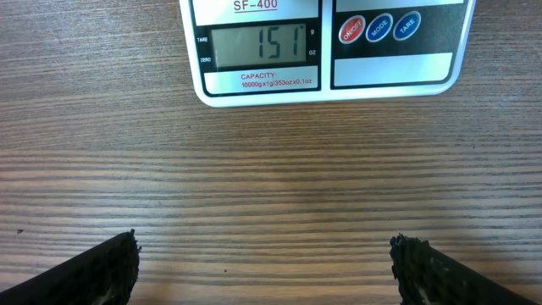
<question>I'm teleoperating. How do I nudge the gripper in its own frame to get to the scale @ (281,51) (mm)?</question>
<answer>6 millimeters to the right; 56 millimeters up; 89 millimeters forward.</answer>
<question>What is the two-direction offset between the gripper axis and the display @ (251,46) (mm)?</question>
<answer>11 millimeters to the left; 59 millimeters up.</answer>
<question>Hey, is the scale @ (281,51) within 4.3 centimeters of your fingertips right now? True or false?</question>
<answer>False.</answer>
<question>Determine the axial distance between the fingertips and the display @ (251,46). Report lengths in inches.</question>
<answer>4 inches.</answer>
